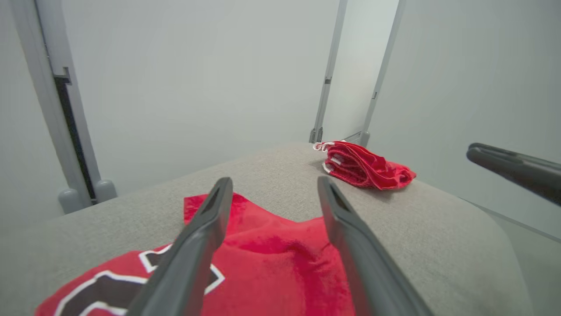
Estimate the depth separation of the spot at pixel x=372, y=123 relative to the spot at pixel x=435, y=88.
9.4 in
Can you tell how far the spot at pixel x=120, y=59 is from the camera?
18.5 in
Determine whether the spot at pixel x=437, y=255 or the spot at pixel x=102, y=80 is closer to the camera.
the spot at pixel x=437, y=255
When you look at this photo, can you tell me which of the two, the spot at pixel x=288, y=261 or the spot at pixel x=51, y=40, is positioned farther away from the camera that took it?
the spot at pixel x=51, y=40
